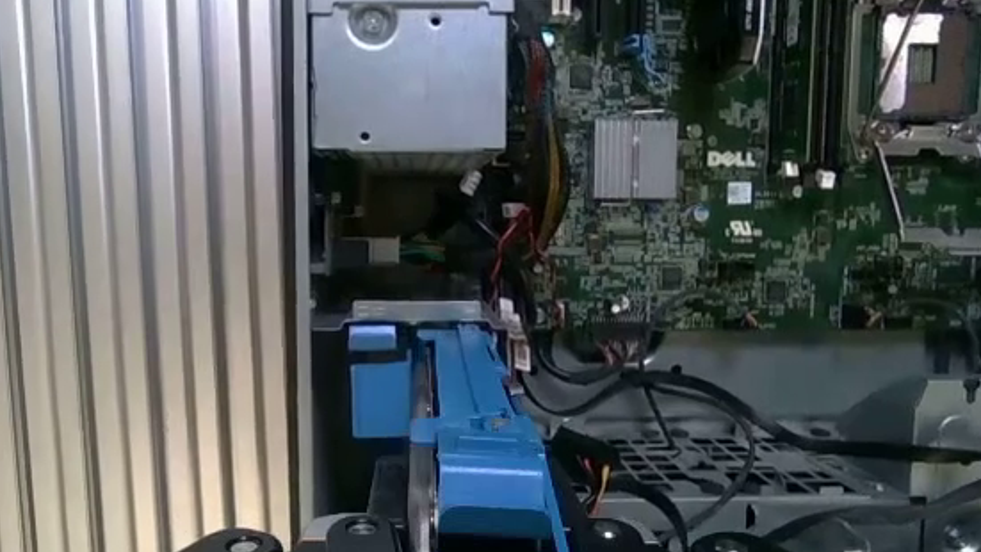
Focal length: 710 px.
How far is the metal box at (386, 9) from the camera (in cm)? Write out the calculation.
Real span: about 6.5 cm
Endpoints: (308, 9), (511, 9)
Apparent span = 511 - 308 = 203 px
Distance = focal length * real span / apparent span = 710 * 6.5 / 203 = 22.7 cm
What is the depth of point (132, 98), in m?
0.394
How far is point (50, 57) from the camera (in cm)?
38.9
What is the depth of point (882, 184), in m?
0.379
